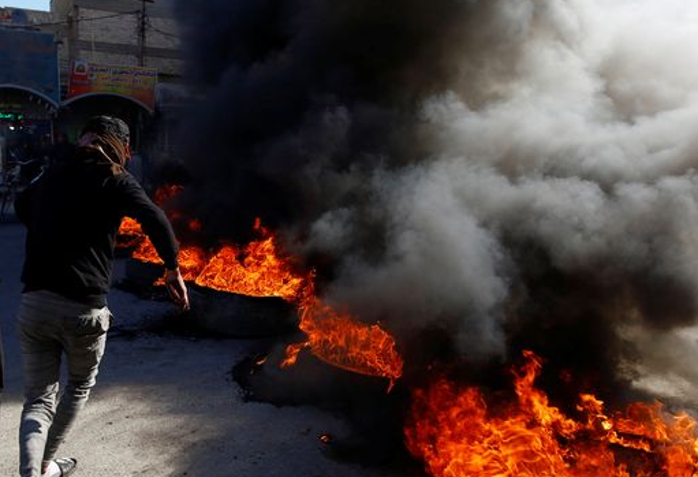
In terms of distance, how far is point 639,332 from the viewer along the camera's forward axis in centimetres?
501

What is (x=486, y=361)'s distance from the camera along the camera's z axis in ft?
11.4

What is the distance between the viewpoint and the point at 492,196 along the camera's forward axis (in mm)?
4225

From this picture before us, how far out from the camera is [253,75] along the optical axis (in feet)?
25.5

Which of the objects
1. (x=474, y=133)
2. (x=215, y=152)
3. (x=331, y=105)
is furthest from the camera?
(x=215, y=152)

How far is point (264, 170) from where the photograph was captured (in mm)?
6977

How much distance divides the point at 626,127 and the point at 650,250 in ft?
4.71

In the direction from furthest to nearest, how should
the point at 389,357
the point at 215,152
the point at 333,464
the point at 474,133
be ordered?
the point at 215,152 > the point at 474,133 > the point at 389,357 > the point at 333,464

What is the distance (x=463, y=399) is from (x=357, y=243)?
171 centimetres

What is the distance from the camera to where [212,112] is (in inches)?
320

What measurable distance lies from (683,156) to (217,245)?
16.4 ft

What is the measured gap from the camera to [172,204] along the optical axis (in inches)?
324

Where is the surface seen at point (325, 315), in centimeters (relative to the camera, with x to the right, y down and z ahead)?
(-19, 62, 473)

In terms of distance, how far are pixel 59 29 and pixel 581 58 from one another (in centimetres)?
2909

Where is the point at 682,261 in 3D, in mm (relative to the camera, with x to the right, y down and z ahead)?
(2058, 148, 3777)

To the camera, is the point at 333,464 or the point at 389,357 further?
the point at 389,357

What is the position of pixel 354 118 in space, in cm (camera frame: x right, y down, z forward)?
(5, -132, 657)

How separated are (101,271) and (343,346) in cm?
218

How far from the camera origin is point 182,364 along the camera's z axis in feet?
17.0

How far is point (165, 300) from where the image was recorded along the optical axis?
23.1 feet

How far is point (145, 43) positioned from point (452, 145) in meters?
28.3

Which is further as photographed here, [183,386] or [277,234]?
[277,234]

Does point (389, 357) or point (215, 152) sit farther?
point (215, 152)
